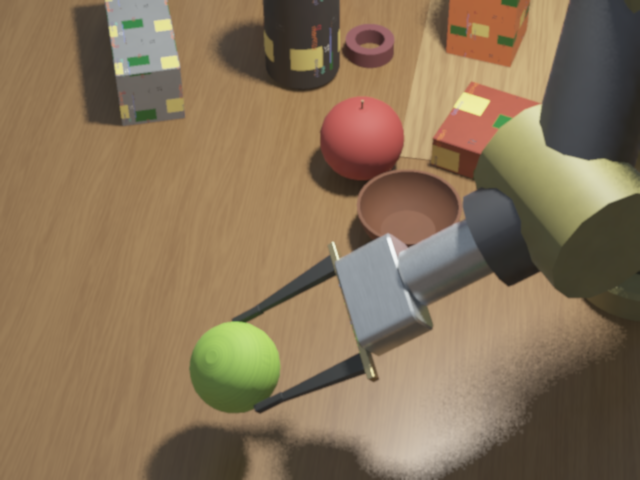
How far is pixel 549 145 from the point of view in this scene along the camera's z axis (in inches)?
42.15

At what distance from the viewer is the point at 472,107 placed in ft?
4.870

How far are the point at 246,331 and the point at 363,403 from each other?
0.152 meters

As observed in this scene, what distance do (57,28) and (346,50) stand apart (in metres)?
0.324

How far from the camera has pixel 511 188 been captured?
3.541ft

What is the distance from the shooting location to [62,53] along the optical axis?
1.610 m

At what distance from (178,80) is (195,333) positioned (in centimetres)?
29.6

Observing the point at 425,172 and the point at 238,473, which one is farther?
the point at 425,172

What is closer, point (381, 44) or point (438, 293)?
point (438, 293)

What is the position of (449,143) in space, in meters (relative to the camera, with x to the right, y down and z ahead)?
(0.127, -0.095, 1.449)

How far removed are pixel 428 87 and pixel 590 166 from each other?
1.728 ft

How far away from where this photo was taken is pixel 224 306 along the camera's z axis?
1.356m

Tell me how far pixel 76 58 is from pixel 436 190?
443mm

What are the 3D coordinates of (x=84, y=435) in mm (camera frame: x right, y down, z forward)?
(-200, 166, 1258)

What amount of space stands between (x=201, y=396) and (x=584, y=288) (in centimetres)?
31.9

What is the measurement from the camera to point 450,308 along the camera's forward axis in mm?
1352

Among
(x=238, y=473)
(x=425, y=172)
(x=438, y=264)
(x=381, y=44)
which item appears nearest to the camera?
(x=438, y=264)

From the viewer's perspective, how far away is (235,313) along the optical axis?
135.0 centimetres

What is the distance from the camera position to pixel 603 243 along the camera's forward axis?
105.9cm

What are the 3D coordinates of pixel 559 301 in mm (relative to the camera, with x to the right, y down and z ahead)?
(220, 56, 1357)

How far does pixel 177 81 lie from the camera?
1.498m

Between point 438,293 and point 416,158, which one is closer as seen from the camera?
point 438,293

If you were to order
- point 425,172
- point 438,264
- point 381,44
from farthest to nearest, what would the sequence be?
point 381,44, point 425,172, point 438,264
